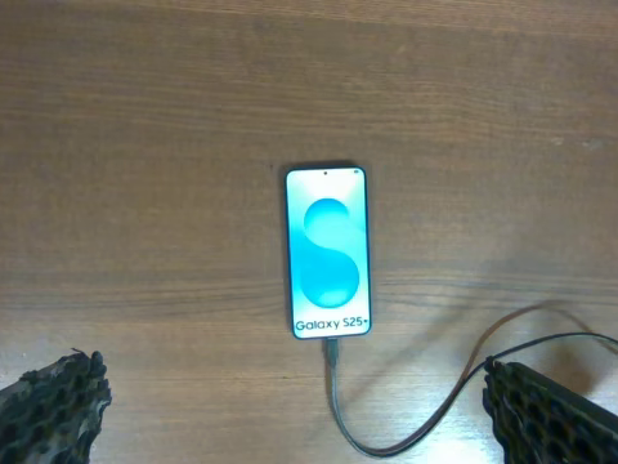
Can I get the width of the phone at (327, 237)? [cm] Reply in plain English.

The real-world width of the phone at (327, 237) is close to 7.5 centimeters.

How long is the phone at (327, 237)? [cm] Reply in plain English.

In the real world, the longest dimension of the phone at (327, 237) is about 15.9 centimeters.

